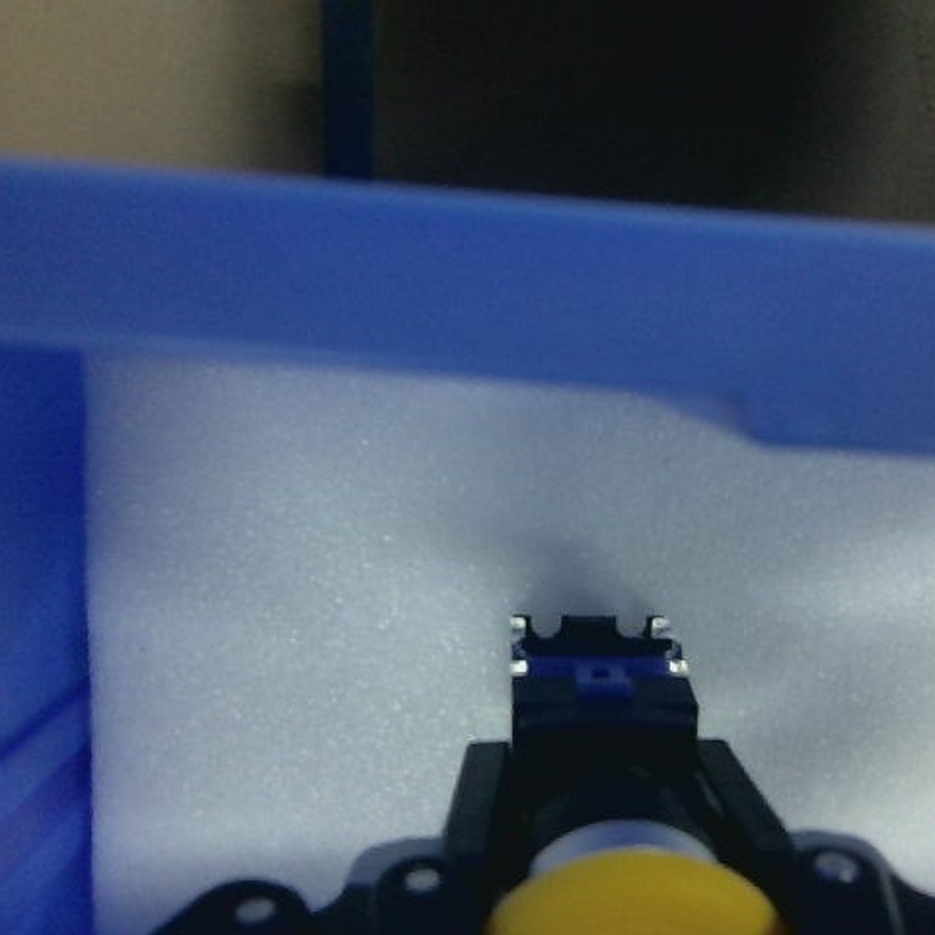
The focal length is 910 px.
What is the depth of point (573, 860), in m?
0.113
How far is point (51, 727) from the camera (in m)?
0.165
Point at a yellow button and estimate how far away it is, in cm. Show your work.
Pixel: (632, 900)
Endpoints: (515, 890), (758, 890)
Span in pixels = 758 - 515 = 243 px
Real span: about 2.9 cm
Depth = focal length * real span / span in pixels = 910 * 2.9 / 243 = 10.9 cm
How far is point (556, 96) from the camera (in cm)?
18.9
